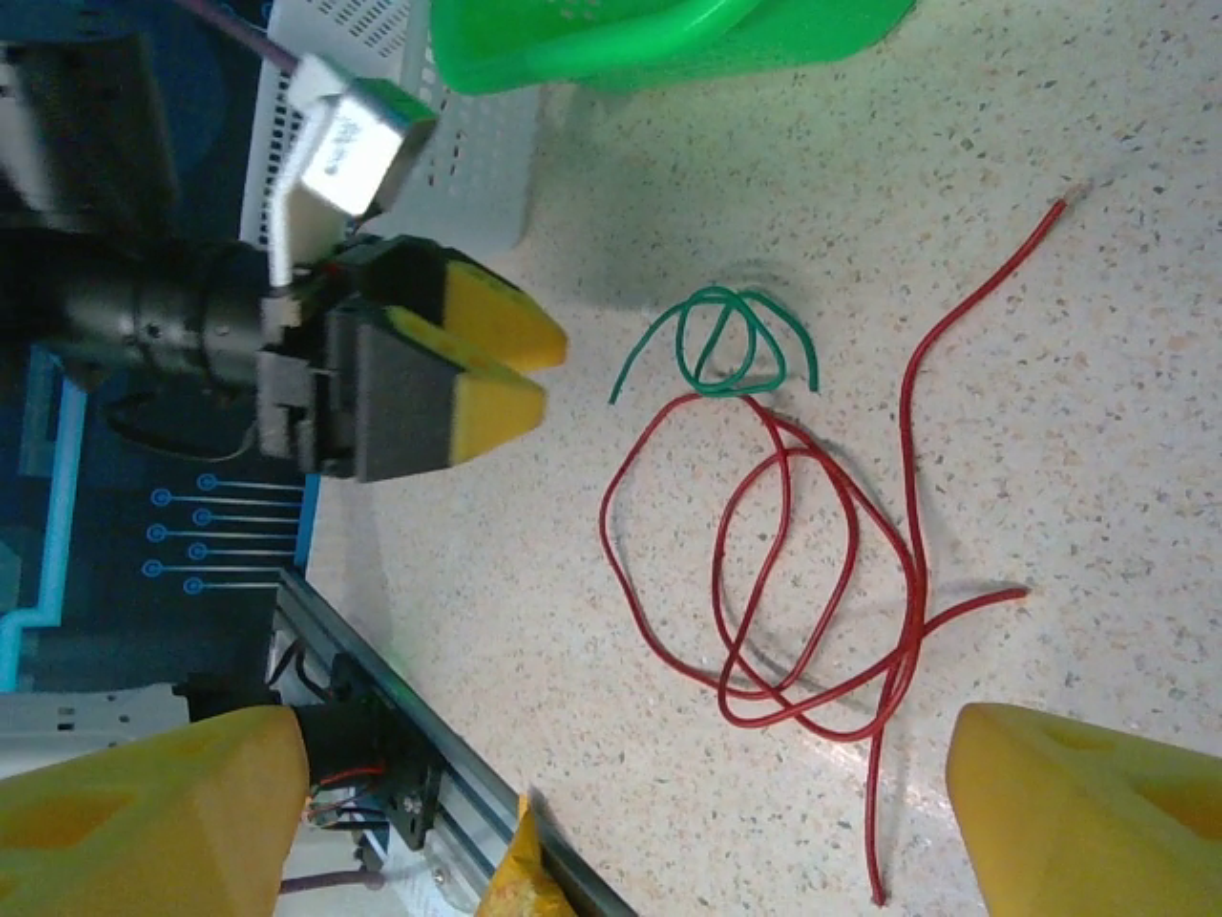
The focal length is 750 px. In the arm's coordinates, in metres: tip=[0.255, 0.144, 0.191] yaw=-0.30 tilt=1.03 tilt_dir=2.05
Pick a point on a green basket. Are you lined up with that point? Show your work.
Green basket: pixel (825, 33)
Spot straight below the gripper: (1118, 665)
Offset right in the picture ≈ -0.052 m
Offset up in the picture ≈ 0.218 m
Picture right, in the arm's axes = (cos(yaw), sin(yaw)) = (cos(-0.30), sin(-0.30)) = (0.955, -0.296)
Picture up, in the arm's axes = (-sin(yaw), cos(yaw)) = (0.296, 0.955)
Move = offset right × picture right + offset up × picture up = -0.052 × (0.955, -0.296) + 0.218 × (0.296, 0.955) = (0.015, 0.224) m
Target = tip + move = (0.255, 0.144) + (0.015, 0.224) = (0.270, 0.368) m
Length of the move = √(0.015² + 0.224²) = 0.225 m
Lined up (within 0.02 m)? 0.225 ≥ 0.02, so no
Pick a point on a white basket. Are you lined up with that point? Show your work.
White basket: pixel (464, 191)
Spot straight below the gripper: (1118, 665)
Offset right in the picture ≈ -0.281 m
Offset up in the picture ≈ 0.258 m
Picture right, in the arm's axes = (cos(yaw), sin(yaw)) = (cos(-0.30), sin(-0.30)) = (0.955, -0.296)
Picture up, in the arm's axes = (-sin(yaw), cos(yaw)) = (0.296, 0.955)
Move = offset right × picture right + offset up × picture up = -0.281 × (0.955, -0.296) + 0.258 × (0.296, 0.955) = (-0.192, 0.330) m
Target = tip + move = (0.255, 0.144) + (-0.192, 0.330) = (0.063, 0.474) m
Length of the move = √((-0.192)² + 0.330²) = 0.382 m
Lined up (within 0.02 m)? 0.382 ≥ 0.02, so no
